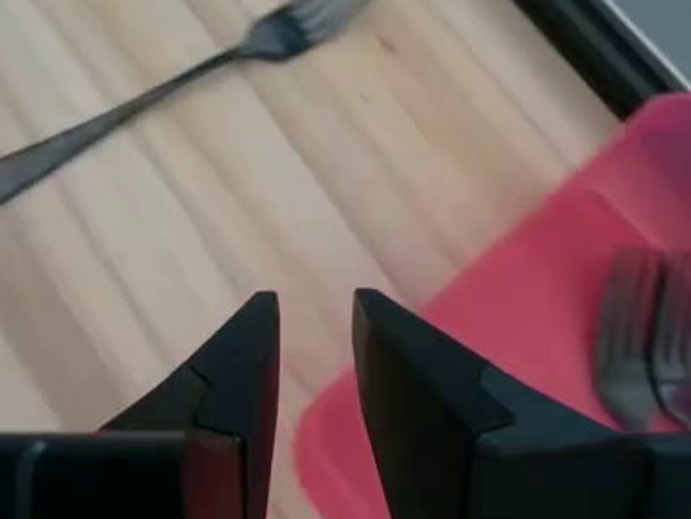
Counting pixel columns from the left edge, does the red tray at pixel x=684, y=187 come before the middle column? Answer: No
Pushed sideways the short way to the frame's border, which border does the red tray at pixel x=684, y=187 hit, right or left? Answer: Right
